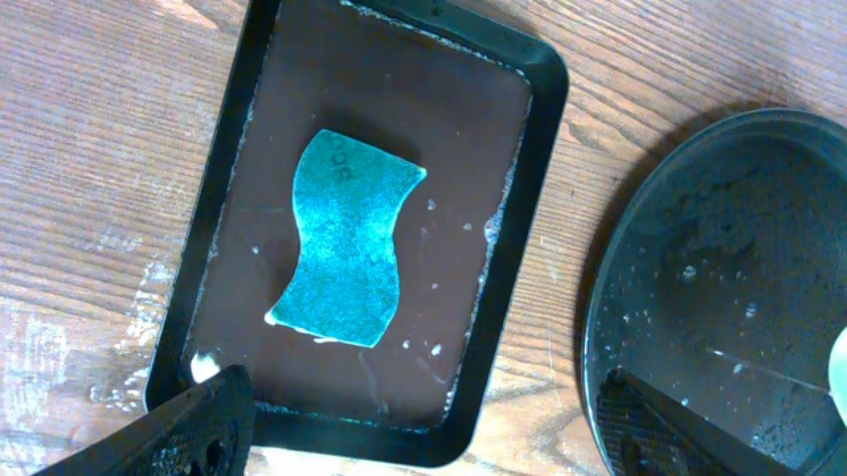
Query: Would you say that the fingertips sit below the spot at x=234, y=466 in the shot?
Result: no
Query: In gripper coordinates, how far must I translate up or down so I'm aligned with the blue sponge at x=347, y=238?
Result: down 3.9 cm
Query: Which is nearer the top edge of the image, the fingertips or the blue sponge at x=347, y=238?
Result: the blue sponge at x=347, y=238
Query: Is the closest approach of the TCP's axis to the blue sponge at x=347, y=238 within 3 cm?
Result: no
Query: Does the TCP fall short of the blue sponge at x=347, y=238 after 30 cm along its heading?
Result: no
